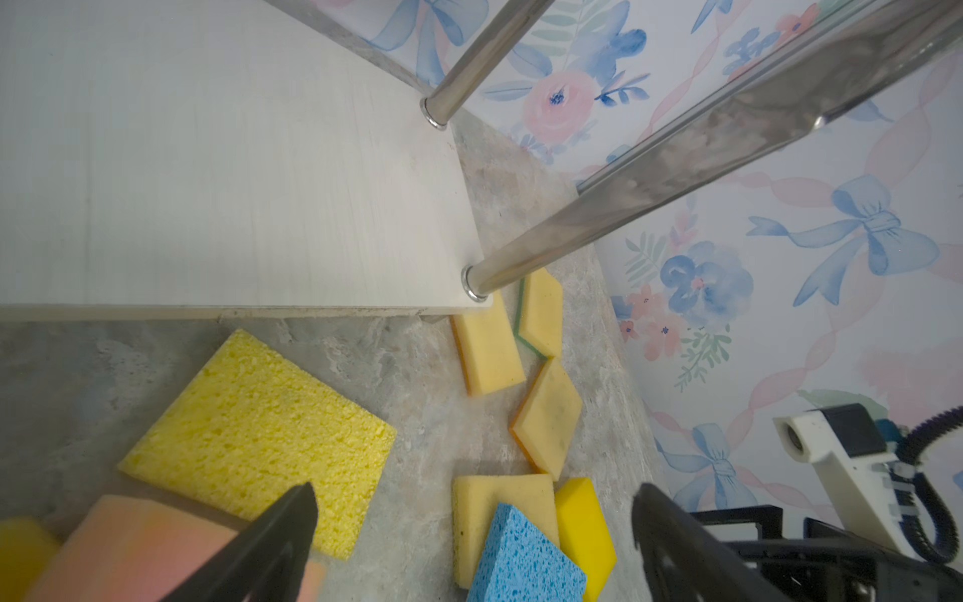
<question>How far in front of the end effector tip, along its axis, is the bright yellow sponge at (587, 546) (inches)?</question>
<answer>5.4 in along the approach axis.</answer>
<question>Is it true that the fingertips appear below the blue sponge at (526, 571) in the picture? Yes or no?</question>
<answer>No.</answer>
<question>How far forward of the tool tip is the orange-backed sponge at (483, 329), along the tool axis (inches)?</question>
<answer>9.1 in along the approach axis.</answer>
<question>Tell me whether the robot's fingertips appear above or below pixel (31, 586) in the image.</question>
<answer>The robot's fingertips appear above pixel (31, 586) in the image.</answer>
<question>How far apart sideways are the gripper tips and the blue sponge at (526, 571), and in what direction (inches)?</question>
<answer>About 1.7 in right.</answer>
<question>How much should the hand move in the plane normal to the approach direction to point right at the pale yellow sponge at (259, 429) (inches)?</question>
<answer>Move 4.6 in left and 2.0 in down.</answer>
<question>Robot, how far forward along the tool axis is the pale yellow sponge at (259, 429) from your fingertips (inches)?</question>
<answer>Still 3.1 in.</answer>
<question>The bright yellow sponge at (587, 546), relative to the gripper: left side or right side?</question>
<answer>For the bright yellow sponge at (587, 546), it's right.</answer>
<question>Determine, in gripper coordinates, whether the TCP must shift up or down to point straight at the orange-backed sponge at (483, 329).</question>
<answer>Move down.</answer>
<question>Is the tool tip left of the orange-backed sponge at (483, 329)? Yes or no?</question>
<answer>Yes.</answer>
